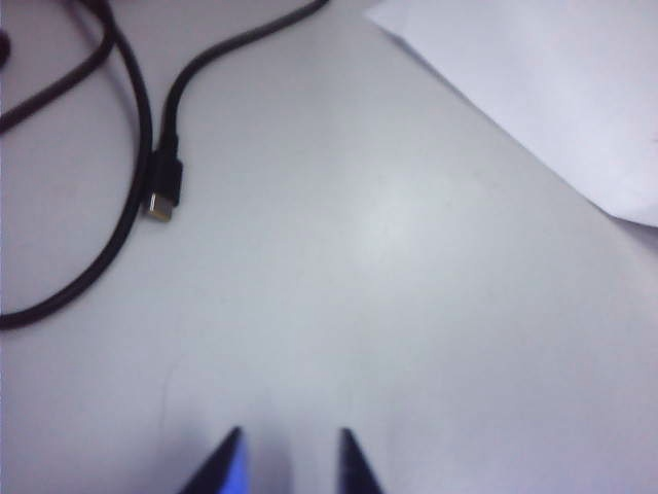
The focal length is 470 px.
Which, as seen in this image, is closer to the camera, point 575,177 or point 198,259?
point 198,259

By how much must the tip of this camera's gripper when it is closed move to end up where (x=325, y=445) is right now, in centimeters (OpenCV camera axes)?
(0.6, 1.5, 3.1)

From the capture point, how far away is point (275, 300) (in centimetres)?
14.5

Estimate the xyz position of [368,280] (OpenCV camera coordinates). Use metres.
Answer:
(0.010, 0.011, 0.154)

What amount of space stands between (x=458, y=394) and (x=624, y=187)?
0.123 meters

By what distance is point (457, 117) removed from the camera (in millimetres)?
203

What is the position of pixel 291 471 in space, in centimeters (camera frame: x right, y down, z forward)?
(-1.2, 5.8, 12.2)

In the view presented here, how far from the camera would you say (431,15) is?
24.0cm

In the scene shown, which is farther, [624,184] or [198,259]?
[624,184]

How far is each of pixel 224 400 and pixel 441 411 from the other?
6.2 centimetres

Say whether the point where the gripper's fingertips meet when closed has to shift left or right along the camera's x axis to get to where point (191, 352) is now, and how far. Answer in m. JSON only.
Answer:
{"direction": "left", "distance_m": 0.032}

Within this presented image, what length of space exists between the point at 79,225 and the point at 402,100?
5.32 inches

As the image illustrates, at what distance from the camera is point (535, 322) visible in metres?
0.156

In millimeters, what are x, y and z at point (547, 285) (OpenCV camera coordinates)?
(74, 13, 165)

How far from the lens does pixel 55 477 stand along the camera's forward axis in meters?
0.113

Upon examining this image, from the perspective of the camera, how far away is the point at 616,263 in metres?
0.175

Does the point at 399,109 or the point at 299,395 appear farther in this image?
the point at 399,109

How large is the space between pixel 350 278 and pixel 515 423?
0.065 meters

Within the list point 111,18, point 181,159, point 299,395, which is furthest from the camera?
point 111,18

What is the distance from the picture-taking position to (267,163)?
0.568ft

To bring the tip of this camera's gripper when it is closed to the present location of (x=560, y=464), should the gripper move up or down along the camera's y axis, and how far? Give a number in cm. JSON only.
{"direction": "down", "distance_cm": 2.4}

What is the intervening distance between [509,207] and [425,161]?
3.7 centimetres

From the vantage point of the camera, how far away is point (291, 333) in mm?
141

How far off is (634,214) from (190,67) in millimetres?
189

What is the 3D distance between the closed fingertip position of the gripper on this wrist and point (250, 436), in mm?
35

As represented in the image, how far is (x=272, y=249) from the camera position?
15.5cm

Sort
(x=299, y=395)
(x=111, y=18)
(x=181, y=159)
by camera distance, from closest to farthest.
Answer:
(x=299, y=395), (x=181, y=159), (x=111, y=18)
